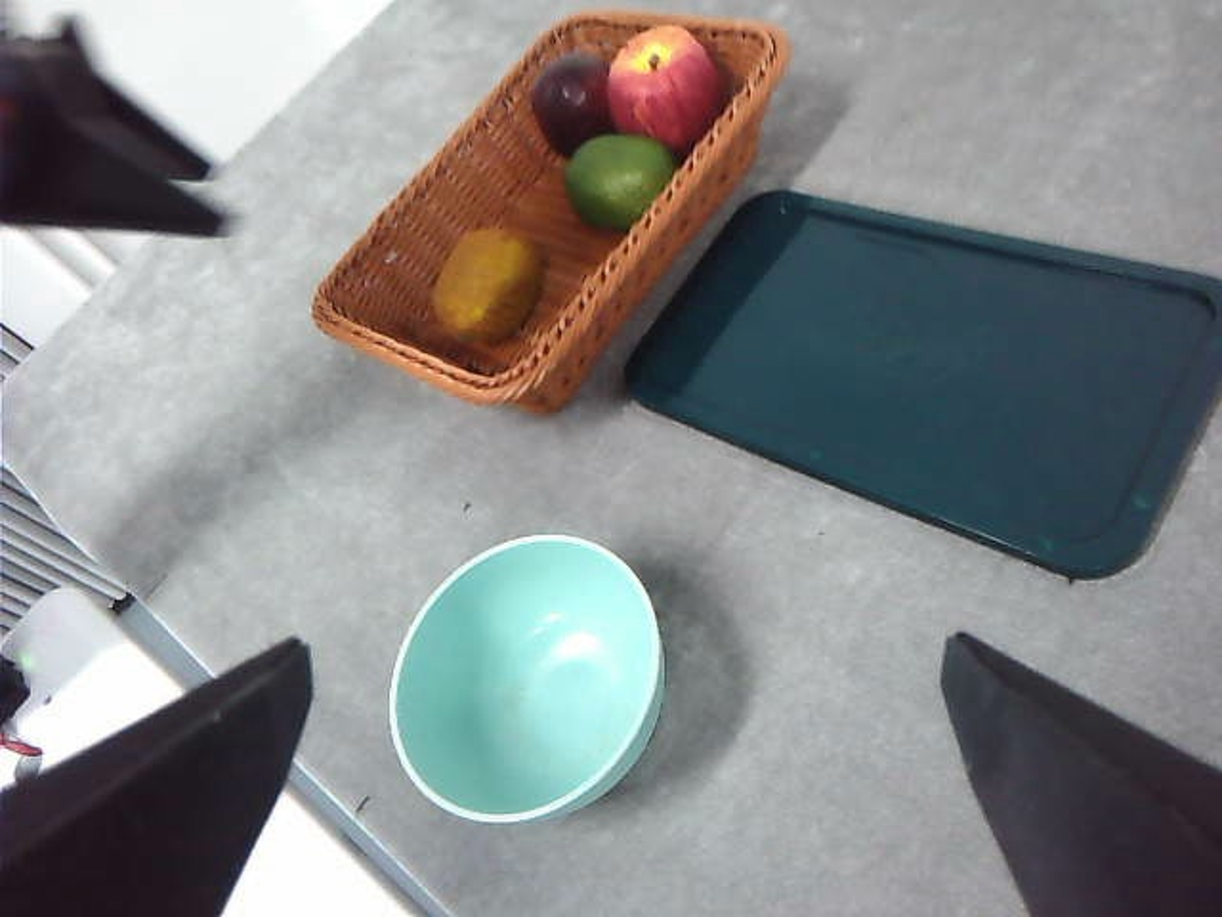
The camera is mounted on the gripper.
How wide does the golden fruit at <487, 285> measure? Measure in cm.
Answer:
6.0 cm
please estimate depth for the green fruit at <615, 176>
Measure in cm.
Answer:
49.9 cm
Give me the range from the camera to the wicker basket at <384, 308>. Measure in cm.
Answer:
55.8 cm
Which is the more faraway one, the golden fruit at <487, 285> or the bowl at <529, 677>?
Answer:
The golden fruit
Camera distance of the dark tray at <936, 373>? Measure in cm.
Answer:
42.4 cm
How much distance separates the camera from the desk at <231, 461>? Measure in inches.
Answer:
22.5 in
